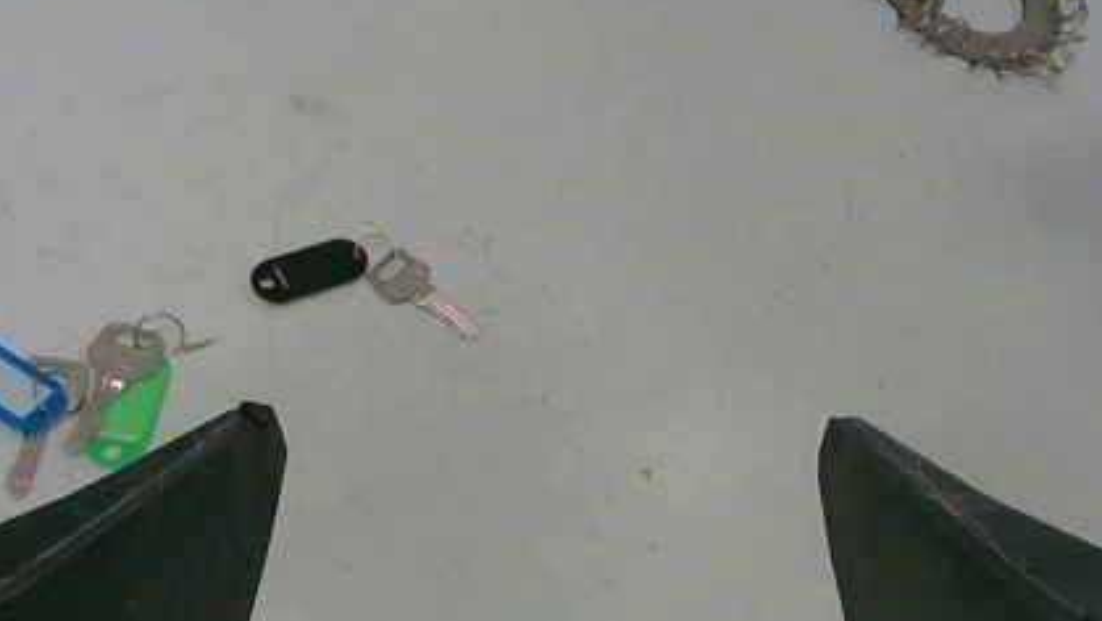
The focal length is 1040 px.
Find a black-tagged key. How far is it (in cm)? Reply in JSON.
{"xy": [335, 264], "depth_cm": 42.7}
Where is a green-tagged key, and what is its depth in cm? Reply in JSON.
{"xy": [114, 438], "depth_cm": 36.9}
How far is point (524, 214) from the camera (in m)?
0.473
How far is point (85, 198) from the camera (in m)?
0.411
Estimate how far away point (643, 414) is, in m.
0.442
